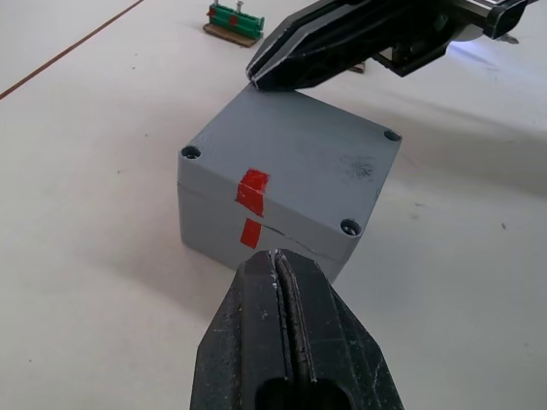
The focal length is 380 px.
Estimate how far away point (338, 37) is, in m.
0.17
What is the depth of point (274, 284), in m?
0.07
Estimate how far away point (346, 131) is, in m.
0.17
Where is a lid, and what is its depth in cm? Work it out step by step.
Location: (299, 160)
Edges: (208, 126), (376, 198)
Apparent span = √((376 - 208)² + (198 - 126)²) = 183 px
True span ≈ 7.4 cm
Depth = focal length × true span / apparent span = 380 × 7.4 / 183 = 15.4 cm
